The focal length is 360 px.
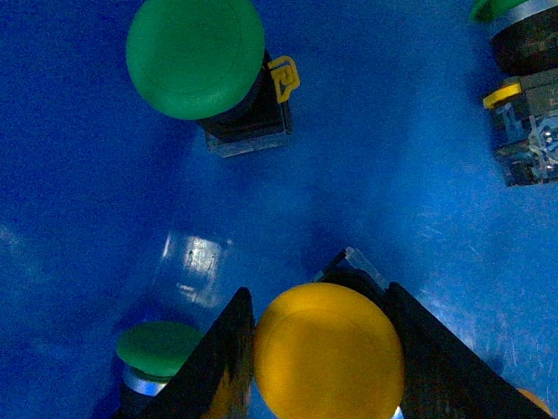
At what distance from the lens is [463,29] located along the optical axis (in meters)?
0.162

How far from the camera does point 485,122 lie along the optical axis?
0.158 meters

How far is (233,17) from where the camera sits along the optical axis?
9.2 cm

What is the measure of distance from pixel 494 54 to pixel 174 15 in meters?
0.122

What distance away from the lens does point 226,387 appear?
0.217 ft

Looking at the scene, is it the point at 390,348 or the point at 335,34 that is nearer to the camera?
the point at 390,348

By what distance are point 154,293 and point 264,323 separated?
0.093 m

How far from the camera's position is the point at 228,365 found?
0.070 meters

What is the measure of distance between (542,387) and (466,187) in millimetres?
88

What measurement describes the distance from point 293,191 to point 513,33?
101 millimetres

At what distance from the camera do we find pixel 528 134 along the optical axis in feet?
0.416

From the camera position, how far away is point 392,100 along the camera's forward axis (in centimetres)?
16.3

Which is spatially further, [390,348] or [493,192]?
[493,192]

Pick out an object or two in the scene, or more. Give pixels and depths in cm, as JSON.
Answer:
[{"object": "yellow mushroom-capped push button", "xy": [328, 347], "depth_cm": 8.2}]

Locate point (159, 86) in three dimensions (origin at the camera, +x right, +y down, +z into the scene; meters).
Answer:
(-0.030, -0.031, 0.092)

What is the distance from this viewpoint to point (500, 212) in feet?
0.505

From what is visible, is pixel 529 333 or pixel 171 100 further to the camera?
pixel 529 333

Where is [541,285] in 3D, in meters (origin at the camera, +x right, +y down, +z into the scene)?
(0.110, 0.032, 0.149)
